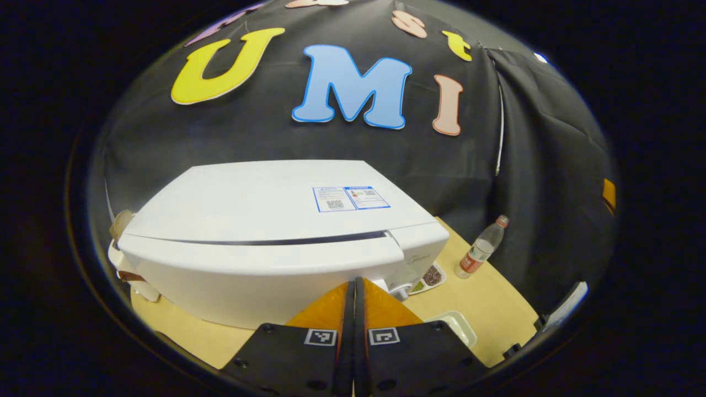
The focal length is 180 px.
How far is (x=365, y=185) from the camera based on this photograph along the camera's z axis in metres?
0.27

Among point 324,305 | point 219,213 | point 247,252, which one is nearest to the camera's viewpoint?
point 324,305

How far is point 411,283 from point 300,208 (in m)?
0.20

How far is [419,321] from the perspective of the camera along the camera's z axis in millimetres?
72

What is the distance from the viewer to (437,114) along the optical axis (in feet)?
1.75

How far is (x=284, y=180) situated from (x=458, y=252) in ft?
1.96

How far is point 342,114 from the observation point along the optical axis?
0.45 metres

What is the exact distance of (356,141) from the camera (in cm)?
50.0

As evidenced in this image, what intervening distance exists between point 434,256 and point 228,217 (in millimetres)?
245

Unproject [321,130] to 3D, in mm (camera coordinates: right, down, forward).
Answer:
(-87, -228, 448)

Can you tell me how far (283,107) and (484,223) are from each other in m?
1.09

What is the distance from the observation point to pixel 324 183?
254mm

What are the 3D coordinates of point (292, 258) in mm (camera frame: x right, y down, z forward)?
(-47, 50, 125)

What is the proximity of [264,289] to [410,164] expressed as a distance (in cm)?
60.2

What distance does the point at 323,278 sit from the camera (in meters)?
0.13

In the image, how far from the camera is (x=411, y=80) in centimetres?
44.1

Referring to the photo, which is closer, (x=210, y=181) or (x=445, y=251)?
(x=210, y=181)

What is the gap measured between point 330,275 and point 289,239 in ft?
0.17

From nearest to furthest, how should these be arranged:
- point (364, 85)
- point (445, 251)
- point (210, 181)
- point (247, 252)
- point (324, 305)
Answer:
point (324, 305)
point (247, 252)
point (210, 181)
point (364, 85)
point (445, 251)

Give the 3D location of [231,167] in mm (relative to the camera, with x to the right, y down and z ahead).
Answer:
(-232, -76, 273)

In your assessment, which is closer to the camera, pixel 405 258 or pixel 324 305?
pixel 324 305

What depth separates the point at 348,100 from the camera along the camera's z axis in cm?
42.8

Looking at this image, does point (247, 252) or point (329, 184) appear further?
point (329, 184)
